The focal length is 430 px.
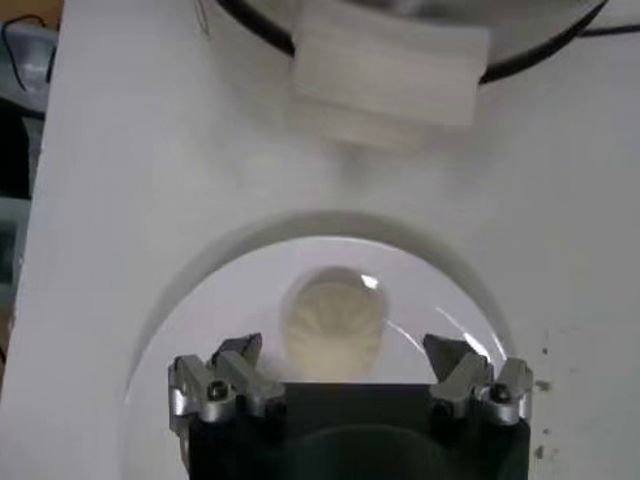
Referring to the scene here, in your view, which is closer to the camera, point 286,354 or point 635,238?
point 286,354

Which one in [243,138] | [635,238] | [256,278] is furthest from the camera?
[635,238]

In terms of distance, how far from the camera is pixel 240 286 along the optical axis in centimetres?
33.4

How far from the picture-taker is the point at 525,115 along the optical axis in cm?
41.0

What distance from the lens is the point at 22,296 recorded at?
33.8 cm

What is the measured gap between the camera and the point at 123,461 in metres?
0.311

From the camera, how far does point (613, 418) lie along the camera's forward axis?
39.0 centimetres

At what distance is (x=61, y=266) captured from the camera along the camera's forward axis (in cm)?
34.4

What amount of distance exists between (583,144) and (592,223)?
0.256 feet

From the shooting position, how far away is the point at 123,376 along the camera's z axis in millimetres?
338

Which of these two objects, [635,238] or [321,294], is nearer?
[321,294]

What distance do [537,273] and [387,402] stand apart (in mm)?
294

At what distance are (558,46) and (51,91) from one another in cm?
37.6

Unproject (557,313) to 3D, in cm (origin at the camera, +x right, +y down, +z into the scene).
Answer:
(21.5, 6.7, 38.6)

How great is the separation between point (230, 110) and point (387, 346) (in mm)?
241

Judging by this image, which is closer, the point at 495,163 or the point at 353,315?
the point at 353,315

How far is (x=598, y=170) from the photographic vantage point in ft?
1.355

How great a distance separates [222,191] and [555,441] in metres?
0.363

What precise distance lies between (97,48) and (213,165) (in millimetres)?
141

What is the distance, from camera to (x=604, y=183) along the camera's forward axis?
0.412 m

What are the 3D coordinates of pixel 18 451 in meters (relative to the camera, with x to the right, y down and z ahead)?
(-0.228, 0.160, 0.325)

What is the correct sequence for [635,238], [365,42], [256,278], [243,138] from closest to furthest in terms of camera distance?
1. [365,42]
2. [256,278]
3. [243,138]
4. [635,238]

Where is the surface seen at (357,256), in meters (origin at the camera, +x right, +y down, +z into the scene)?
(0.030, 0.013, 0.347)
